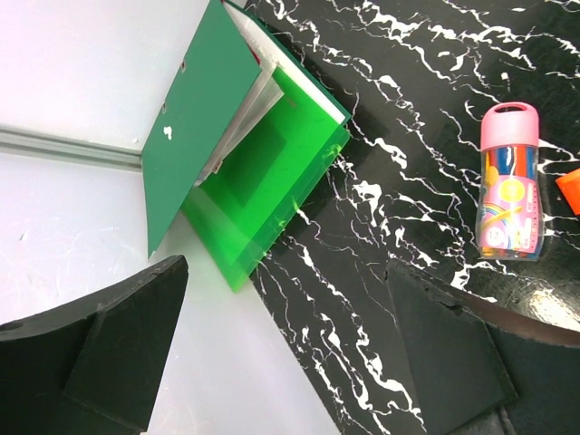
Operator: With respect to the gripper, is the pink cap located on the left or on the right?
A. left
B. right
Robot: B
Operator: what's the forward distance to the pink cap from the fingertips along the tool axis
A. 16.4 cm
B. 7.6 cm
C. 24.1 cm
D. 11.2 cm
Robot: A
